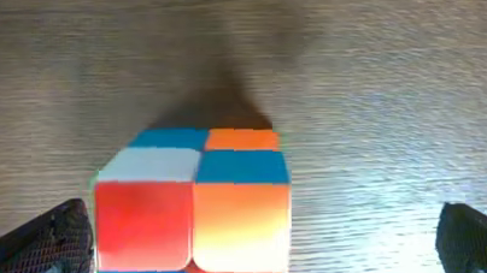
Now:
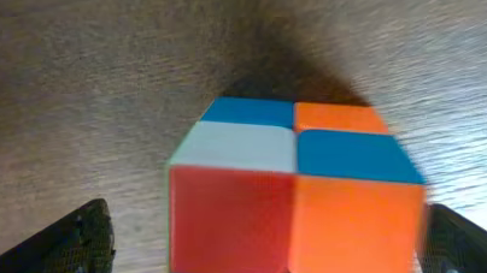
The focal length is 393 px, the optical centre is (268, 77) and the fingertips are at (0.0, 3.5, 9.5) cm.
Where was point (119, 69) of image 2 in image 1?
[90, 76]
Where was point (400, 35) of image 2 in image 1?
[315, 74]
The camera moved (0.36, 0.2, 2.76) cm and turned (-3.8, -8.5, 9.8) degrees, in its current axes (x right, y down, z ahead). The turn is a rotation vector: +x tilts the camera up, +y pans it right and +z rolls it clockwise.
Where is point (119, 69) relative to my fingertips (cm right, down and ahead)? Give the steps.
Match in image 1: (90, 76)
Lens distortion: small
Without the rotation = (90, 76) rotated by (3.8, 8.5, -9.8) degrees = (156, 75)
Shift in x = 156 − 119 = 37 px
Pixels from centre = 156 − 268 = -112 px
Depth = (focal length × move right − pixels from centre × move ahead) / shift = (393 × 0.36 − (-112) × 2.76) / 37 = (141.48 − (-309.12)) / 37 = 450.6 / 37 = 12.2 cm
Right of the camera = (x − centre x) × depth / focal length = (119 − 268) × 12.2 / 393 = -4.6 cm
Down from the camera = (y − centre y) × depth / focal length = (69 − 77) × 12.2 / 393 = -0.2 cm
From the fingertips = (right, down, depth) − fingertips = (-4.6, -0.2, 12.2) − (0.0, 3.5, 9.5) = (-4.6, -3.7, 2.7) cm
If I closed now, would that point be between the fingertips? no
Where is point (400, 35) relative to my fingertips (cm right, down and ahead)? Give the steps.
Match in image 1: (315, 74)
Lens distortion: too large to triangulate
Depth by eye ≈ 11.6 cm
Right of the camera = (x − centre x) × depth / focal length = (400 − 268) × 11.6 / 393 = 3.9 cm
Down from the camera = (y − centre y) × depth / focal length = (35 − 77) × 11.6 / 393 = -1.2 cm
From the fingertips = (right, down, depth) − fingertips = (3.9, -1.2, 11.6) − (0.0, 3.5, 9.5) = (3.9, -4.7, 2.1) cm
If I closed now, would that point be between the fingertips? no
